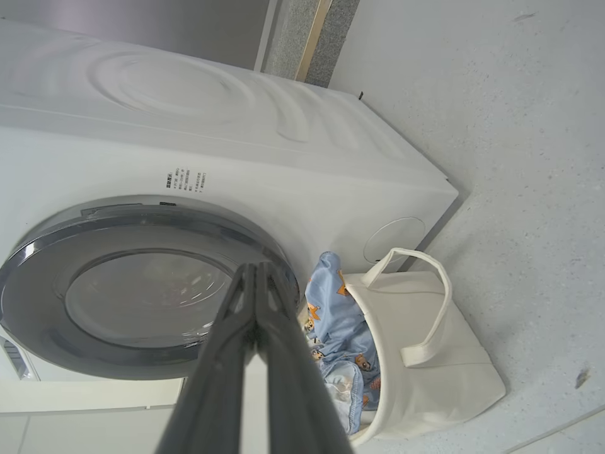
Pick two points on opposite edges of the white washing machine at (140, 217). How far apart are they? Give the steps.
True size ≈ 67.0 cm
Opposite edges: (109, 377), (173, 54)
Apparent size = √((173 − 109)² + (377 − 54)²) = 329 px
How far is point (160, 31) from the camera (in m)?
1.093
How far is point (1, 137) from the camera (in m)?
0.325
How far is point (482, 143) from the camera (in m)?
0.497
